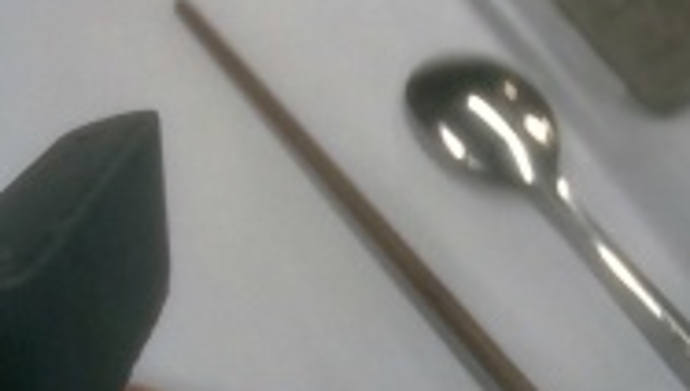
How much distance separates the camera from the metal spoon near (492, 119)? 234 mm
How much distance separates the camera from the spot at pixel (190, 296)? 207 mm
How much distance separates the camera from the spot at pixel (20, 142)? 223 mm
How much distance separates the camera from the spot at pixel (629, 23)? 223 mm
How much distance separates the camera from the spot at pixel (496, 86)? 239 mm
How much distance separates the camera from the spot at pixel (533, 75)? 243 mm
